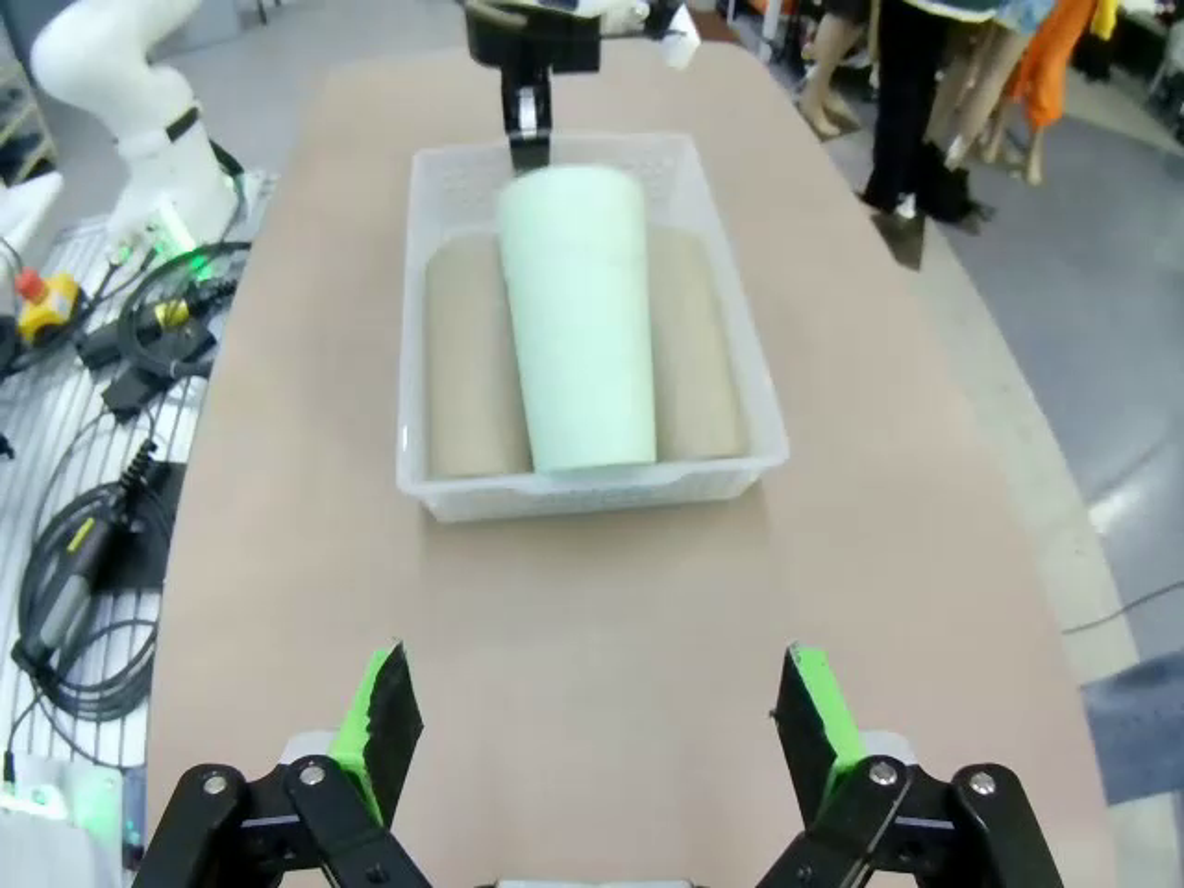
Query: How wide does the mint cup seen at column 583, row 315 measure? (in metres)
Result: Roughly 0.072m
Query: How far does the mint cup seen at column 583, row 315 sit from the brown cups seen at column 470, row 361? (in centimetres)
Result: Roughly 8.1cm
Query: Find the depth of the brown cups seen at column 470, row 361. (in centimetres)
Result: Roughly 37.0cm
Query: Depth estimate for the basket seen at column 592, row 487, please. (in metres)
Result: Roughly 0.348m
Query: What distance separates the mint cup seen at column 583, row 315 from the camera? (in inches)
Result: Roughly 12.7in
